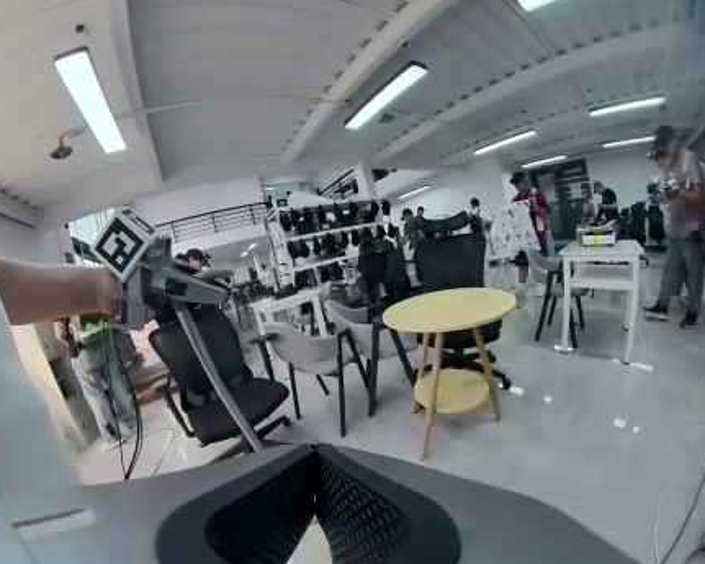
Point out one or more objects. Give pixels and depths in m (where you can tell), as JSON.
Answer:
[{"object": "round yellow table", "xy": [452, 309], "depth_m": 1.041}, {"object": "dustpan pole", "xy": [211, 370]}]

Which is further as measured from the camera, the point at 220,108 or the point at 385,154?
the point at 385,154

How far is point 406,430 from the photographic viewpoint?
1.263 meters

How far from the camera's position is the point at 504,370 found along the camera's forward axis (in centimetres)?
163.1

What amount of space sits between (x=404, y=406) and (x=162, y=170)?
3.928 m

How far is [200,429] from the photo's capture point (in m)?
0.864

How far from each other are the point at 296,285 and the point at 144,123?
2.475 meters

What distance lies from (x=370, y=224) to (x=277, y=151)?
6.070 feet

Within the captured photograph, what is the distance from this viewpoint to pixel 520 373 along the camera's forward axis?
5.053 feet

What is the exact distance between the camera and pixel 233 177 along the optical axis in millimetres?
3302

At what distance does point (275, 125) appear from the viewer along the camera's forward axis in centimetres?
287.5

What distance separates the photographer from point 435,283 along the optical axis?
1.830m

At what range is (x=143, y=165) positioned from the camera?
2444 mm

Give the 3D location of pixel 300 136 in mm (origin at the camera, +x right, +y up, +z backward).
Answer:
(-664, 2020, -3204)

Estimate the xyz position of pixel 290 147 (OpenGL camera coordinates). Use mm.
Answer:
(-870, 2022, -3488)

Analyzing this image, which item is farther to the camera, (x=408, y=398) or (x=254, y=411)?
(x=408, y=398)

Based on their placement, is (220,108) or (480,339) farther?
(220,108)

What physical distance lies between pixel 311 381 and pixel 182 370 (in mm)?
1169
